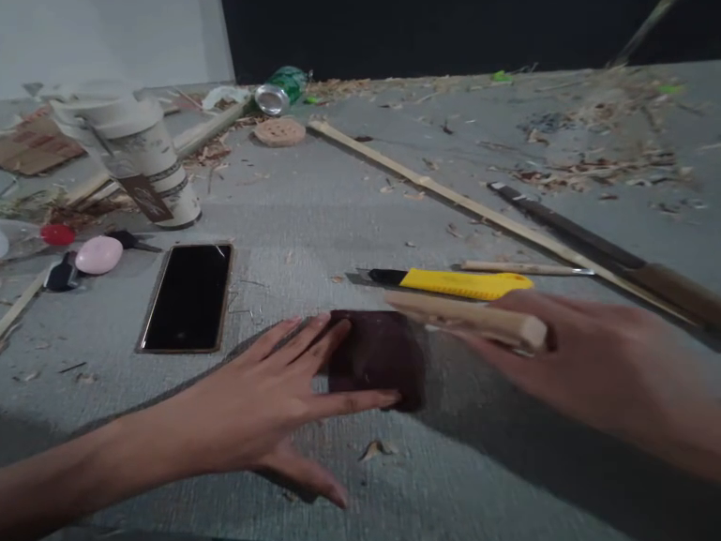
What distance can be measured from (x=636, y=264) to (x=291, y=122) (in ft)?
1.713

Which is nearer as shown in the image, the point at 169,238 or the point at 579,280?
the point at 169,238

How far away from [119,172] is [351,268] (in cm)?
26.0

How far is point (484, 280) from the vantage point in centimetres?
32.9

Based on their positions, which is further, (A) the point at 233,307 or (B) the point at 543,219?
(B) the point at 543,219

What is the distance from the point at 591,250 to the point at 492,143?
0.272m

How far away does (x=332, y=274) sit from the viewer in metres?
0.329

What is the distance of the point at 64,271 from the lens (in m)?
0.265

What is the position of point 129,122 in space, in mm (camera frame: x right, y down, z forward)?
(-182, -159, 206)

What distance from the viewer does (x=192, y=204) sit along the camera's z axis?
0.332m

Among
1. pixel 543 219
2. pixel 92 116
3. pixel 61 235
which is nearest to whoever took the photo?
pixel 92 116

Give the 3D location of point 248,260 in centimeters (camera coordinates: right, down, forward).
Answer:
(-13.0, -1.6, 32.5)

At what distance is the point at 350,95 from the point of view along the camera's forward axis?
609mm

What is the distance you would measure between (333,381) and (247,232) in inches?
9.66

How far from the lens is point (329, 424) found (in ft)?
0.766

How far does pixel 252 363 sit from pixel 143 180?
251 millimetres

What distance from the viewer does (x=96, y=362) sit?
8.85 inches

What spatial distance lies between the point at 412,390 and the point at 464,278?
0.150 meters

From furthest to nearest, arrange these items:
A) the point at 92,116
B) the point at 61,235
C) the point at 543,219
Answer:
the point at 543,219 → the point at 61,235 → the point at 92,116

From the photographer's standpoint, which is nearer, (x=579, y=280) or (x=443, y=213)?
(x=579, y=280)

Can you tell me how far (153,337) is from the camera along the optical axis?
245 mm

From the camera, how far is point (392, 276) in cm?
32.5

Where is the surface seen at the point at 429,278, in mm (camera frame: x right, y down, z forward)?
(65, 11, 323)
